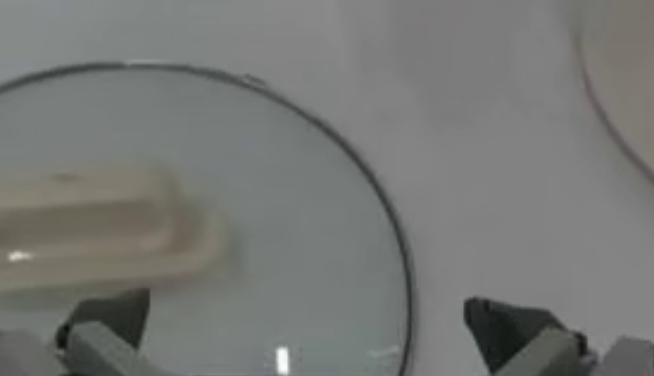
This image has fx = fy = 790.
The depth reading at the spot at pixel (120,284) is 325 millimeters.
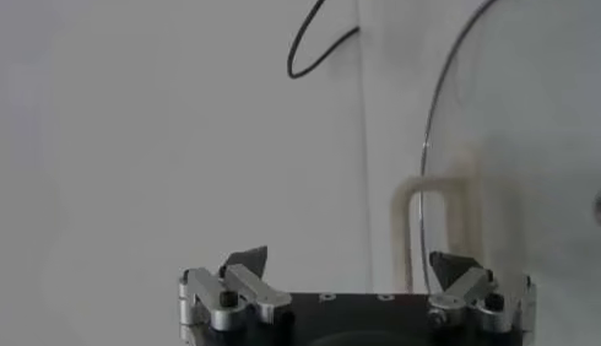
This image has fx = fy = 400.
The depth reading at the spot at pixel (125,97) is 595 millimeters.
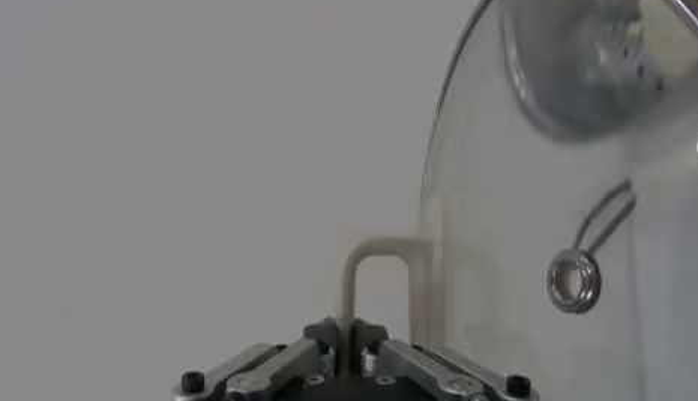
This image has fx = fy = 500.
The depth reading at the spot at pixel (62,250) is 492 millimeters.
